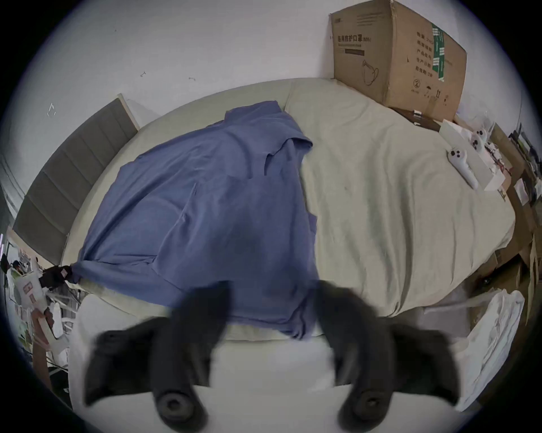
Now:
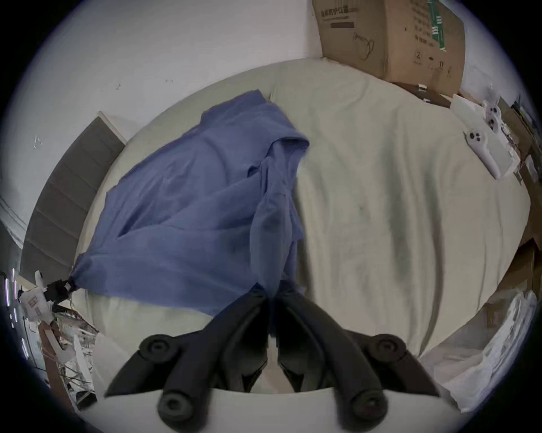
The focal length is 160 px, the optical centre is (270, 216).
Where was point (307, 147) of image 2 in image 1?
[311, 147]
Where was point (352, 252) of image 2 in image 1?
[338, 216]
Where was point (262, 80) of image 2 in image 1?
[279, 92]
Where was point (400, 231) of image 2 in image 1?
[375, 208]
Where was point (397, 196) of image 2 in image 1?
[374, 186]
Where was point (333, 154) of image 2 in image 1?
[330, 155]
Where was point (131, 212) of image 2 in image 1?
[154, 181]
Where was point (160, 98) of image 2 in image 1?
[181, 92]
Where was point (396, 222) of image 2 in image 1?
[372, 201]
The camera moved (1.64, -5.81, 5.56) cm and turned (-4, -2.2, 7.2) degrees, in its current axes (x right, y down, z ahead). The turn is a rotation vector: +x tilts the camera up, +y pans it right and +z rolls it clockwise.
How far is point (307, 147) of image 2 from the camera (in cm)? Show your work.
Match in image 1: (311, 147)
Lens distortion: too large to triangulate
Estimated depth: about 20.5 cm
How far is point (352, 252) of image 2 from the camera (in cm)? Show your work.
Match in image 1: (338, 216)
Lens distortion: too large to triangulate
Estimated depth: about 13.4 cm
